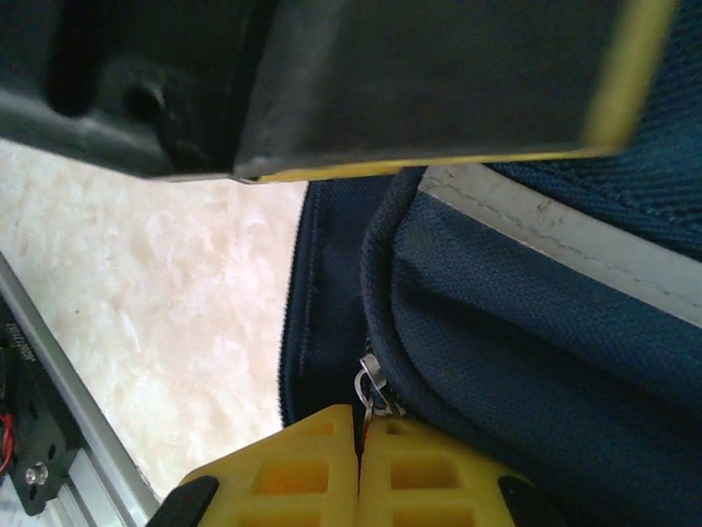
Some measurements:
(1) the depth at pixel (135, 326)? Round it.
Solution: approximately 25cm
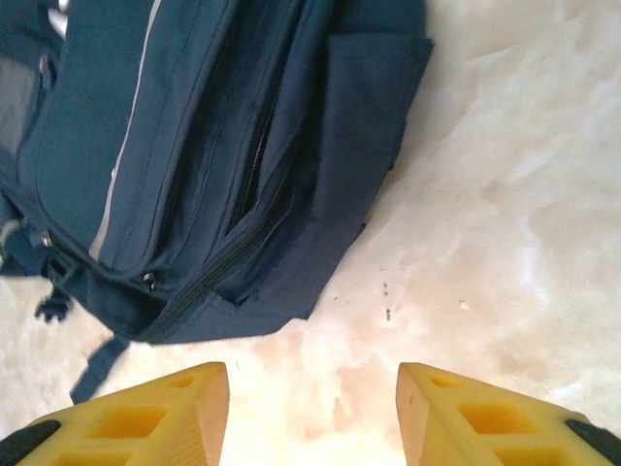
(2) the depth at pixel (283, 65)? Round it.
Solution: approximately 17cm
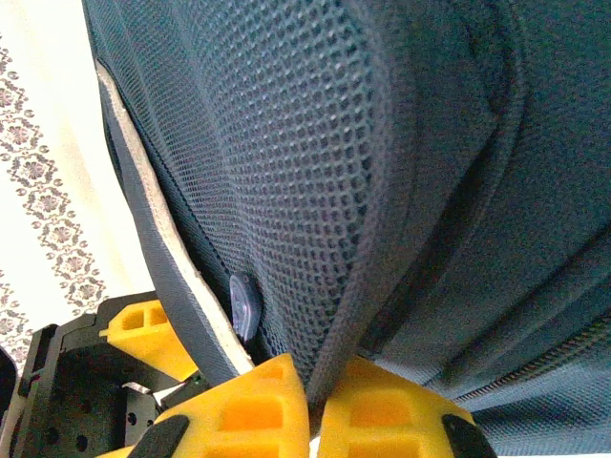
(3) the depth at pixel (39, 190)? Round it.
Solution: approximately 64cm
